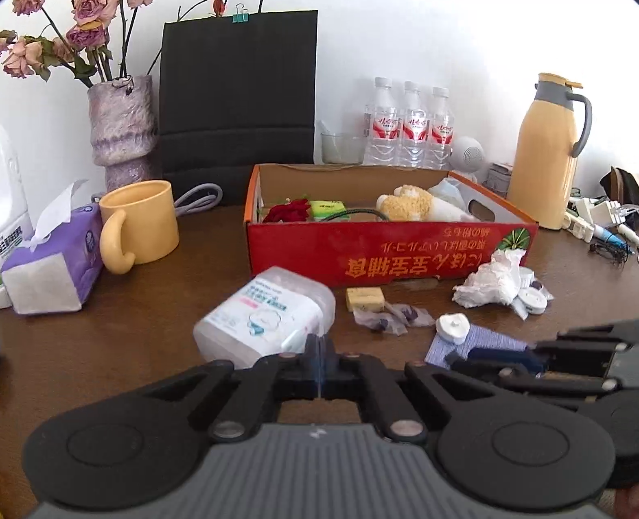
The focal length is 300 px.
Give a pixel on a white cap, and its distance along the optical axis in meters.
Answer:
[453, 327], 0.227 meters

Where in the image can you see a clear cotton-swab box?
[263,315]

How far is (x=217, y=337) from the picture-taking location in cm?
17.6

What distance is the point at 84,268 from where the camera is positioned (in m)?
0.246

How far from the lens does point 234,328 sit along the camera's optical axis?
0.591ft

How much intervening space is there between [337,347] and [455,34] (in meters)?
0.675

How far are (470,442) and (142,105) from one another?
568 millimetres

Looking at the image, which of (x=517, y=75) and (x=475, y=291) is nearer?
(x=475, y=291)

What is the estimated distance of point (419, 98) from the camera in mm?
523

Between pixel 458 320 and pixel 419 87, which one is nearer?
pixel 458 320

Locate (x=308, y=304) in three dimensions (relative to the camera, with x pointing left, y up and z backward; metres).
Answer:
(0.007, -0.030, -0.202)

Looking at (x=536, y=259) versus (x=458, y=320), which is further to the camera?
(x=536, y=259)

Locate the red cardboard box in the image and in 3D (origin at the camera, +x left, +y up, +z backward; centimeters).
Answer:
[362, 254], at (-3.8, 0.5, -27.3)

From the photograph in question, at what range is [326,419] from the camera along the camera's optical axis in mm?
169

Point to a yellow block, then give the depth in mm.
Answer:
(364, 299), 259 mm

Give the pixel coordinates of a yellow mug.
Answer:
(138, 221)

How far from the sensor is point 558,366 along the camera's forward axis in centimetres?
13.5

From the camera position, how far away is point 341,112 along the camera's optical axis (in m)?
0.551

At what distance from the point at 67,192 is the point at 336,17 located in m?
0.538

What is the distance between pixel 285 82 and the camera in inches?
16.13

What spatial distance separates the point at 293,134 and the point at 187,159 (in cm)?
17.8

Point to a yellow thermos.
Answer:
[544,153]

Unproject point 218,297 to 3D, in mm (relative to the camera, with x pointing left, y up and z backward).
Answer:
(94, -35, -271)
